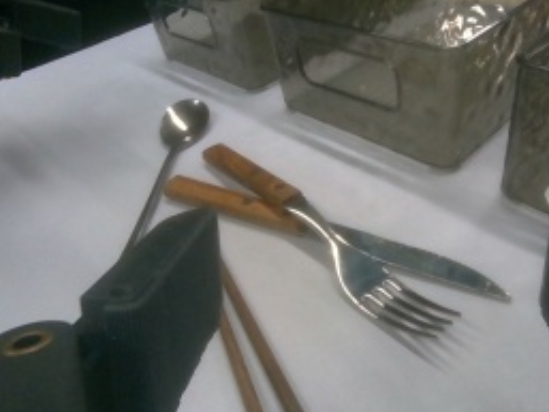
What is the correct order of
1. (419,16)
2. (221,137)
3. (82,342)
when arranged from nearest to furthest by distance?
(82,342) < (221,137) < (419,16)

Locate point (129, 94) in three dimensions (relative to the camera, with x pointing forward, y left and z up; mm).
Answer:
(429, 125, 98)

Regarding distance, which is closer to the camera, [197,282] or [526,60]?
[197,282]

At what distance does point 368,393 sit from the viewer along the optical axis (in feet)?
0.572

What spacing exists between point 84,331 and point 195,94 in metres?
0.354

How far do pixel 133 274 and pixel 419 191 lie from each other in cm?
20.7

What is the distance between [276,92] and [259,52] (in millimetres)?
34

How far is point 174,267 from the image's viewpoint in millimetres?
80

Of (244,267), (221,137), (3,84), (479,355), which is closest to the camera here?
(479,355)

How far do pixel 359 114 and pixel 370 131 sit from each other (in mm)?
13

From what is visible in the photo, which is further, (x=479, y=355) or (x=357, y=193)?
(x=357, y=193)

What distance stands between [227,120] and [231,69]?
56 mm

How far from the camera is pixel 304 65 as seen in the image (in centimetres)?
30.8

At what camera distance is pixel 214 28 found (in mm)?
374

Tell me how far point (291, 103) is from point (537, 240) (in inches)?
7.86

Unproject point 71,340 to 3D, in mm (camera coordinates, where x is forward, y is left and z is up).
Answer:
(67, 27, -18)

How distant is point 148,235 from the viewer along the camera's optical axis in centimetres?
9.1

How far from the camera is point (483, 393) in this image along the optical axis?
0.163m

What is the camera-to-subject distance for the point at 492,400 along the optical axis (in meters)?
0.160

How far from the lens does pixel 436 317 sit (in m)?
0.191

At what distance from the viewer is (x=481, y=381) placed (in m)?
0.166

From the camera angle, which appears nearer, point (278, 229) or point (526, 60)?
point (526, 60)

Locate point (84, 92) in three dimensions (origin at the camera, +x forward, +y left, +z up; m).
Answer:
(0.451, 0.171, 0.104)
